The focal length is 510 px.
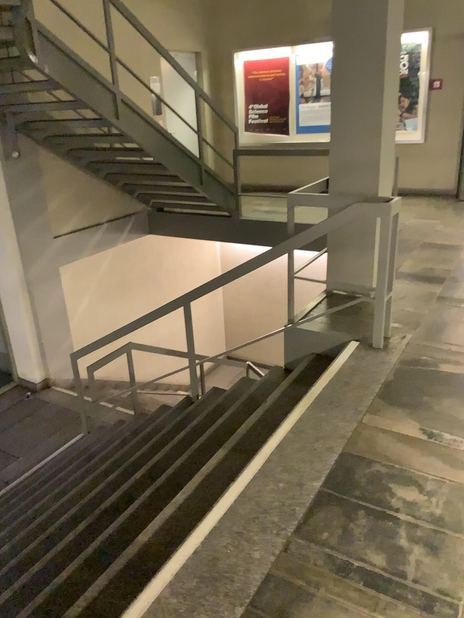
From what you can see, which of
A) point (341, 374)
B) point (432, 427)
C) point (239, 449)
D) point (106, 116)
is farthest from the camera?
point (106, 116)

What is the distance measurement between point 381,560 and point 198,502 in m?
0.81

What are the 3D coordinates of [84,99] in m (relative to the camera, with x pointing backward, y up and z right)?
(-4.52, 1.79, -1.29)

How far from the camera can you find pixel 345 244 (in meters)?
3.99

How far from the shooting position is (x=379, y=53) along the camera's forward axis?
3.41 metres

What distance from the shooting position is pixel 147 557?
196 centimetres

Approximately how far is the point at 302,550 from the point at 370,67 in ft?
9.91

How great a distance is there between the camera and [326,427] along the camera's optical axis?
246 cm

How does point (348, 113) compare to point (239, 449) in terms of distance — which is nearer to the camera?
point (239, 449)

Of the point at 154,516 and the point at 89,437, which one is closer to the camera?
the point at 154,516

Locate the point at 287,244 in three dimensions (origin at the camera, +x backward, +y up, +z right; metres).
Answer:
(-3.40, 0.39, 0.38)

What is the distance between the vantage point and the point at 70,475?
3783mm

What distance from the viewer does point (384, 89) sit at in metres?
3.53

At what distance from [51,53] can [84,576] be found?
3.77 meters

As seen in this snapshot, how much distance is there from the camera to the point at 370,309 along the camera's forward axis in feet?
10.8

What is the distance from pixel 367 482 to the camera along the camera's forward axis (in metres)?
2.08

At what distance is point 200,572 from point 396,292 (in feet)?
9.96

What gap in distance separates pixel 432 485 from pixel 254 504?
28.3 inches

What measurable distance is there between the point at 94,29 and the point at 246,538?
14.1ft

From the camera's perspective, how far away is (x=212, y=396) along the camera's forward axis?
3.80 m

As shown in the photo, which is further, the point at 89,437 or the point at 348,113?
the point at 89,437

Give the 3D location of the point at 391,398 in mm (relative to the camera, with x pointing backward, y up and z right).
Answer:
(-2660, -499, 832)

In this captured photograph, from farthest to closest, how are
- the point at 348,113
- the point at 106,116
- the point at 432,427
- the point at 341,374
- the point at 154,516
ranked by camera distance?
the point at 106,116, the point at 348,113, the point at 341,374, the point at 432,427, the point at 154,516
